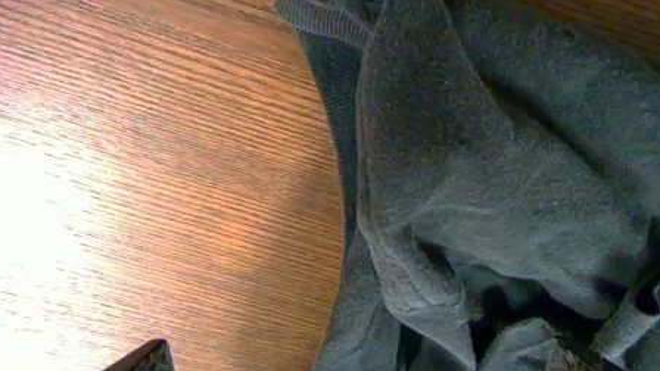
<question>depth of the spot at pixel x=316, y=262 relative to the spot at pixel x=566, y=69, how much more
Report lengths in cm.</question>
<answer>6.2</answer>
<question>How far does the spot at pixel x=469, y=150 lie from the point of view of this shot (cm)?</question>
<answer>11.2</answer>
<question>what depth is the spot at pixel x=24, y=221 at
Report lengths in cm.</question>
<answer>18.5</answer>
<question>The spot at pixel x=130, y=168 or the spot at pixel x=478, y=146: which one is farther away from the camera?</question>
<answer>spot at pixel x=130, y=168</answer>
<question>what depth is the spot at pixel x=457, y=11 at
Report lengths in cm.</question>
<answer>11.9</answer>
